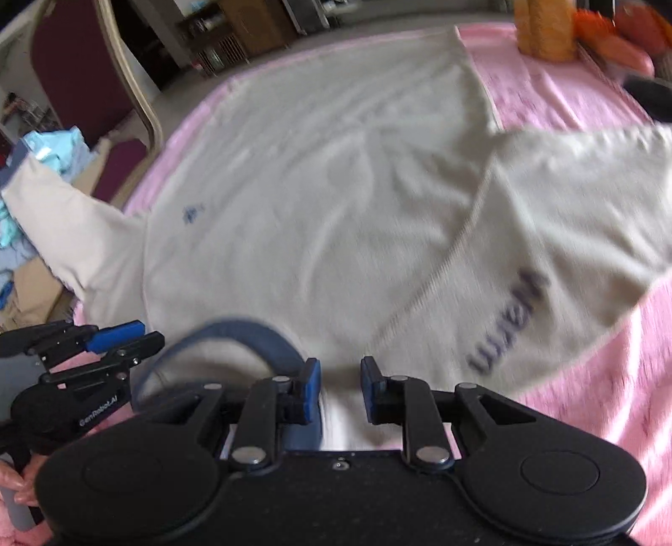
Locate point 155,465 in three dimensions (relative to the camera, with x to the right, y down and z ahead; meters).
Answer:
(-0.036, 0.037, 0.045)

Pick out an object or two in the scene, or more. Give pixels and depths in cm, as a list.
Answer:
- wooden-framed chair (133,84): 42.7 cm
- pink cloth (567,92): 23.4 cm
- cream sweatshirt (315,189): 25.5 cm

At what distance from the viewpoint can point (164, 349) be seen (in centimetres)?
22.0

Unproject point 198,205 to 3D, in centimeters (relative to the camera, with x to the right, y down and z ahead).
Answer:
(-14.9, -7.4, 31.1)

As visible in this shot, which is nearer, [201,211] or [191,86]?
[201,211]

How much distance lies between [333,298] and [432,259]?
0.218 ft

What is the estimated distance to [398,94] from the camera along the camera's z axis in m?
0.301

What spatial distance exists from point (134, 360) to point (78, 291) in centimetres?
24.9

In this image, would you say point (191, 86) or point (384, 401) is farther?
point (191, 86)

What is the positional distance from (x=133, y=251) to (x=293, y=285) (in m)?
0.244

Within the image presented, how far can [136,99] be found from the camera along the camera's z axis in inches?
17.56

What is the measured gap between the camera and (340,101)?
32.8 centimetres

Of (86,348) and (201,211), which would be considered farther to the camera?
(201,211)

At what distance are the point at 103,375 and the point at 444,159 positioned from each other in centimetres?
28.9

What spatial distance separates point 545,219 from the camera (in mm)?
174

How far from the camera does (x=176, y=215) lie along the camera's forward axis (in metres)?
0.320

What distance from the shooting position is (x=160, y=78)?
2.827 m

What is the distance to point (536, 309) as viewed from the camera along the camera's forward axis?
148mm
